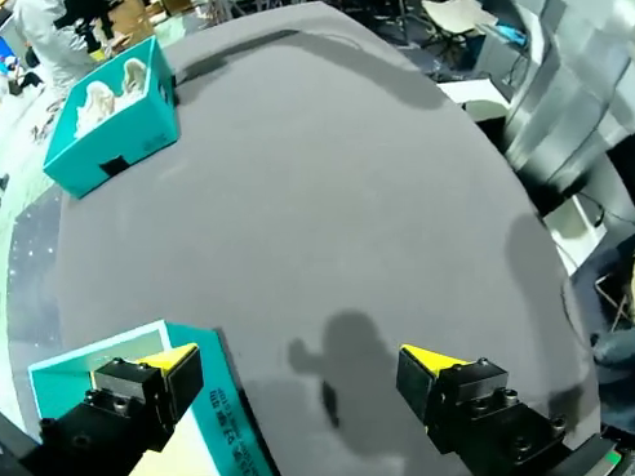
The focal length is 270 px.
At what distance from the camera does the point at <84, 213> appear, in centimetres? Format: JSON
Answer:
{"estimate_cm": 44.3}
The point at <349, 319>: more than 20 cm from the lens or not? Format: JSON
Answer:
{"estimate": true}
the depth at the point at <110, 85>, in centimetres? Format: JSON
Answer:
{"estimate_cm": 54.0}
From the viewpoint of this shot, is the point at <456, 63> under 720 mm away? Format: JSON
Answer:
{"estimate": false}
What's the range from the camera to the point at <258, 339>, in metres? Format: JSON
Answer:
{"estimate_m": 0.350}
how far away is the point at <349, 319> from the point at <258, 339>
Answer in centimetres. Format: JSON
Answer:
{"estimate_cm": 12.7}
